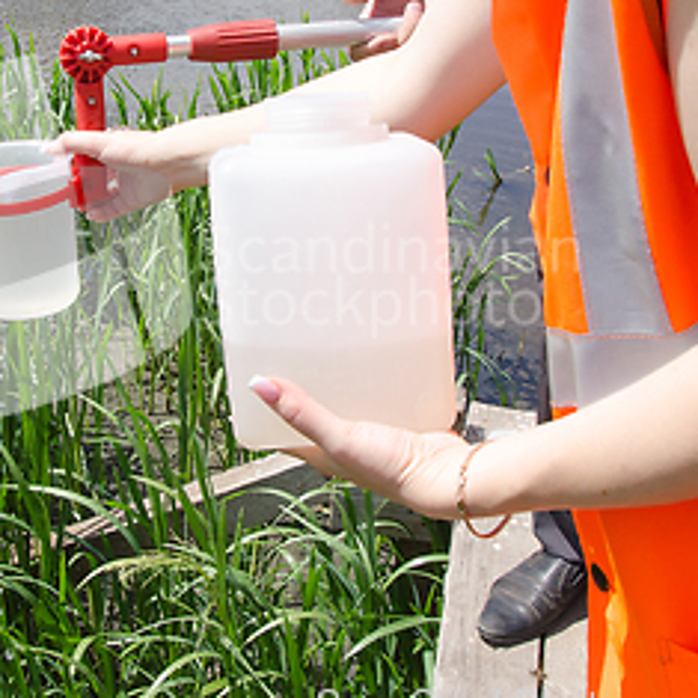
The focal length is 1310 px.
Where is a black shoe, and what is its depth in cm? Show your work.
Pixel: (533, 601)
Endpoints: (479, 634), (583, 565)
Apparent size = √((583 − 479)² + (634 − 565)²) = 125 px
Actual size ≈ 13.6 cm
Depth = focal length × actual size ÷ apparent size = 1310 × 13.6 ÷ 125 = 142.5 cm
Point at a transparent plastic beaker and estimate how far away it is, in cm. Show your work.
Pixel: (16, 230)
Endpoints: (4, 144), (28, 319)
Apparent size = √((28 − 4)² + (319 − 144)²) = 177 px
Actual size ≈ 14.9 cm
Depth = focal length × actual size ÷ apparent size = 1310 × 14.9 ÷ 177 = 110.3 cm
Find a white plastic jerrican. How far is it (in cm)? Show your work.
Pixel: (334, 268)
Endpoints: (307, 93), (354, 417)
Apparent size = √((354 − 307)² + (417 − 93)²) = 327 px
Actual size ≈ 23.0 cm
Depth = focal length × actual size ÷ apparent size = 1310 × 23.0 ÷ 327 = 92.1 cm
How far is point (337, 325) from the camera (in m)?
0.922
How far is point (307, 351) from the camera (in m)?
0.930
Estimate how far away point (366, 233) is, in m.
0.910
